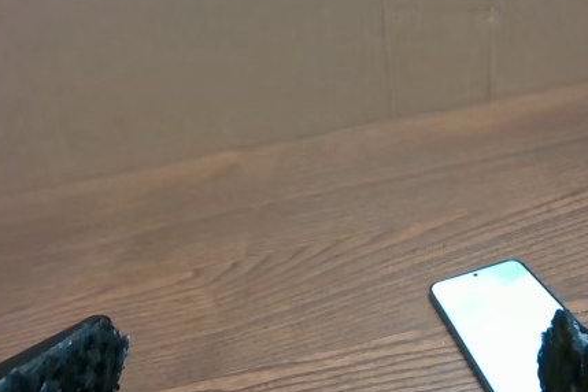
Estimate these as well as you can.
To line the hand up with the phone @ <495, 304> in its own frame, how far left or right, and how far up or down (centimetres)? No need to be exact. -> 11 centimetres right, 14 centimetres down
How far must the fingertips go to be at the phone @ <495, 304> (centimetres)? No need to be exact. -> 24 centimetres
